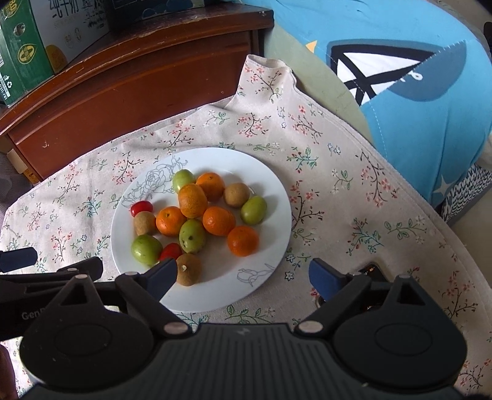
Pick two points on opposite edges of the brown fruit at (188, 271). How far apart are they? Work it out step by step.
Real span ≈ 3.0 cm
Edge pixels: (188, 253), (189, 286)
Span in the image = √((189 - 188)² + (286 - 253)²) = 33 px
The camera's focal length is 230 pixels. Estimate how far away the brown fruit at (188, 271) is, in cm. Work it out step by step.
Distance from the camera = focal length · real span / span in the image = 230 · 3.0 / 33 = 20.9 cm
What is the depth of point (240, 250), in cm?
20.8
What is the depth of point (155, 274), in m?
0.100
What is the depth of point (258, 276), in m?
0.201
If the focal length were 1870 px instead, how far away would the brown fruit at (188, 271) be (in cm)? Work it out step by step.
Distance from the camera = focal length · real span / span in the image = 1870 · 3.0 / 33 = 170.0 cm
